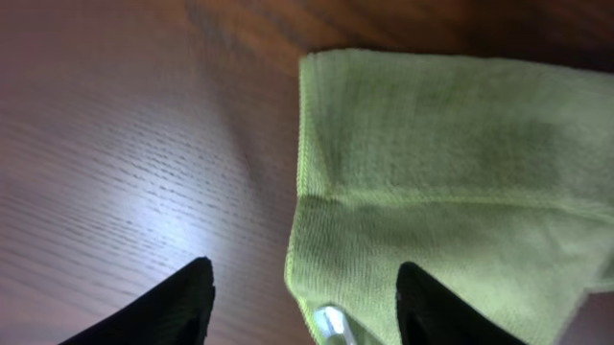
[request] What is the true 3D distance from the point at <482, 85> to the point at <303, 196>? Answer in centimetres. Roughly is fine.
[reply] 10 centimetres
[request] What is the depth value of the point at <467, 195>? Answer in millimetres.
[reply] 154 millimetres
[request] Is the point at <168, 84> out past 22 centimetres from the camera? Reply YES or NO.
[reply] NO
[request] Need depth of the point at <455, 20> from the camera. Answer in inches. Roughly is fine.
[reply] 6 inches
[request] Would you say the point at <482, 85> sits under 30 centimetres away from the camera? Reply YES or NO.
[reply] YES
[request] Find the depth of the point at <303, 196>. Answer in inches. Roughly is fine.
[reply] 6 inches
